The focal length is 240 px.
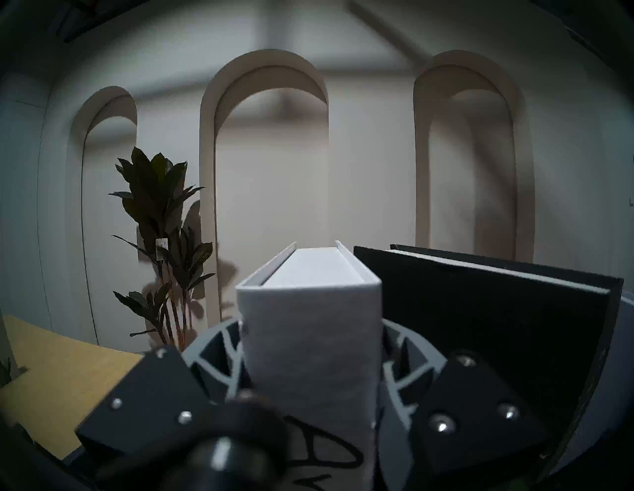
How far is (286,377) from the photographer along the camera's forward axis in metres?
0.077

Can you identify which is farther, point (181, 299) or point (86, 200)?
point (86, 200)

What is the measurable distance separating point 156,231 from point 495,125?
2279 mm

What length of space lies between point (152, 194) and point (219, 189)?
493 millimetres

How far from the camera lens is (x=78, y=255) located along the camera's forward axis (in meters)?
1.696

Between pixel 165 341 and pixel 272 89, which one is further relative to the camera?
pixel 272 89

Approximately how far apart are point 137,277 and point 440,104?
98.89 inches

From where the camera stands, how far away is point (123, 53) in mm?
1389

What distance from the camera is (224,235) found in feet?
5.447

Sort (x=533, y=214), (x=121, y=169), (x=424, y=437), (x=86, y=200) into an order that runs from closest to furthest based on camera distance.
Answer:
(x=424, y=437)
(x=121, y=169)
(x=533, y=214)
(x=86, y=200)

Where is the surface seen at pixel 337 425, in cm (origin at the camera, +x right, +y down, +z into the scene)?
(0.8, 6.2, 7.7)

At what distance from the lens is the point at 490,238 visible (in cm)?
150.5

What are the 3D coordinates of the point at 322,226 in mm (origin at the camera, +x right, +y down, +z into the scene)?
(59, -134, 1590)

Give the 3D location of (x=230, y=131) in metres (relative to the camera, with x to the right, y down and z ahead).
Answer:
(-0.571, -0.792, 1.586)

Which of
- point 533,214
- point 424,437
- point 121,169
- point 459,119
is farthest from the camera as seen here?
point 459,119

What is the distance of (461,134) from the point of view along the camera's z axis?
1465 mm

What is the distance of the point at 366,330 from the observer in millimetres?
78

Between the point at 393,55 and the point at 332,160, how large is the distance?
0.751m

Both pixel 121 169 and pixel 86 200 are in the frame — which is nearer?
pixel 121 169

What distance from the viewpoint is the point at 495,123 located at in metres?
1.431

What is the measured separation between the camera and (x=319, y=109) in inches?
60.00

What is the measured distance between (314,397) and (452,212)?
172.6cm

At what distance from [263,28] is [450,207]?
167.1 centimetres
